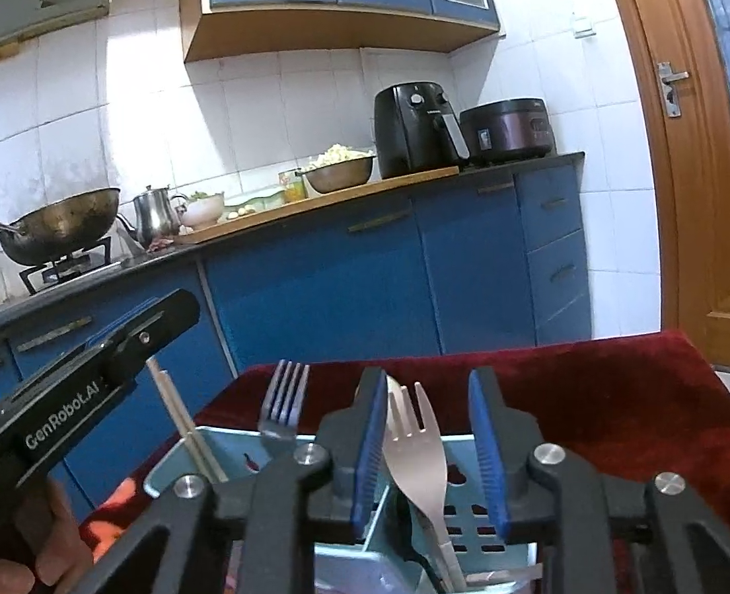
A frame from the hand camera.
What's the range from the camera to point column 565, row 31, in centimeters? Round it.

around 105 centimeters

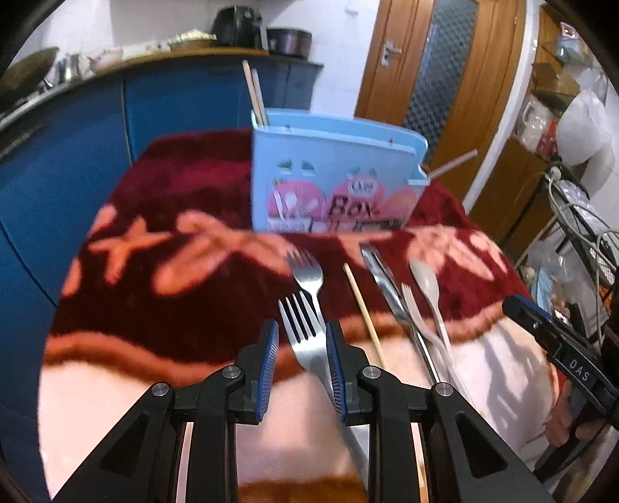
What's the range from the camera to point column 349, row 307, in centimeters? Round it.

around 18 centimeters

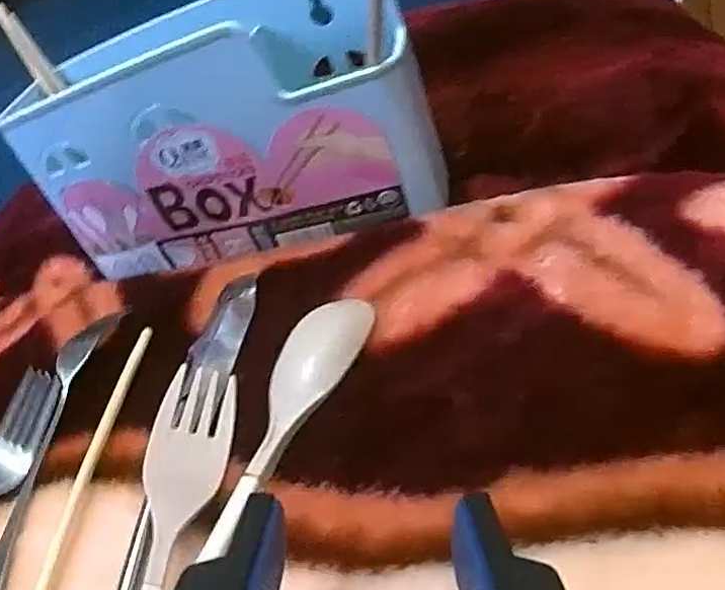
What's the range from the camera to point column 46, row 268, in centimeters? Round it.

around 38 centimeters

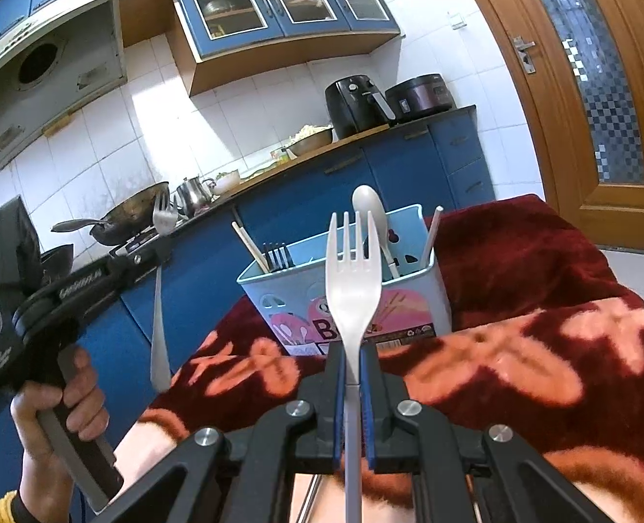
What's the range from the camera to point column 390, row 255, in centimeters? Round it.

around 28 centimeters

